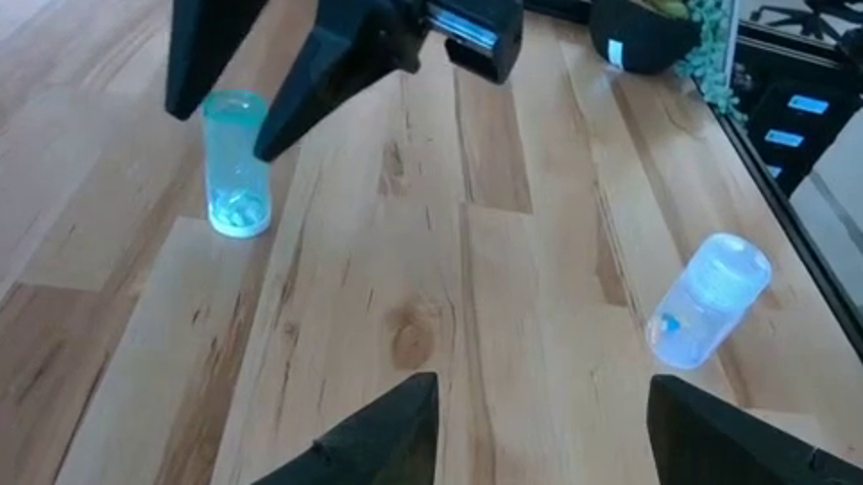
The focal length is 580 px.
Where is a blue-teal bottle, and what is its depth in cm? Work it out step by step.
Pixel: (722, 281)
Edges: (663, 360), (750, 244)
Size in the image = √((750 − 663)² + (360 − 244)²) = 145 px
True size ≈ 6.6 cm
Depth = focal length × true size ÷ size in the image = 580 × 6.6 ÷ 145 = 26.4 cm
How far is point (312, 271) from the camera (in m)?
0.258
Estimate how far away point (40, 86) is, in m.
0.294
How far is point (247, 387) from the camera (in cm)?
21.2
